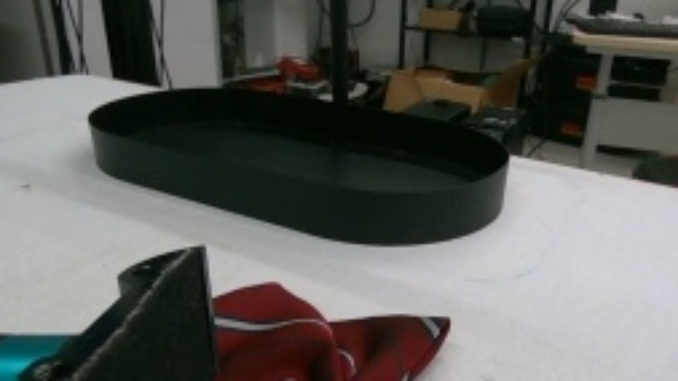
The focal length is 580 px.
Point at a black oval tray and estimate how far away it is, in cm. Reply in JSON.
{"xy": [352, 173], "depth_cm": 40.3}
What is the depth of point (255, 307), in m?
0.23
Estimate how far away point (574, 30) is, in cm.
141.3
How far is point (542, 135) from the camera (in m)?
2.96
